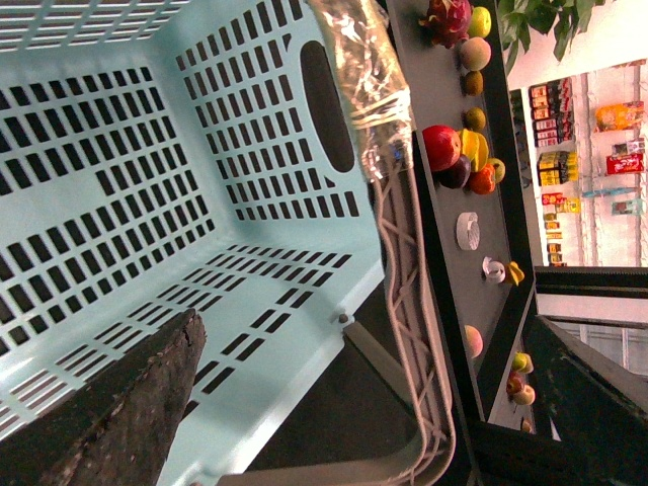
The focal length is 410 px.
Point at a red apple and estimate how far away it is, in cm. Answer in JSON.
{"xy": [441, 141], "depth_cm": 86.1}
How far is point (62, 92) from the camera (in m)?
0.321
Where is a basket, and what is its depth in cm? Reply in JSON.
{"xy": [180, 174], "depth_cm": 40.3}
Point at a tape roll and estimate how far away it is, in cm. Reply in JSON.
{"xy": [467, 223], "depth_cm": 108.8}
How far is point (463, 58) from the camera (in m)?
1.115
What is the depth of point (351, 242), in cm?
37.0
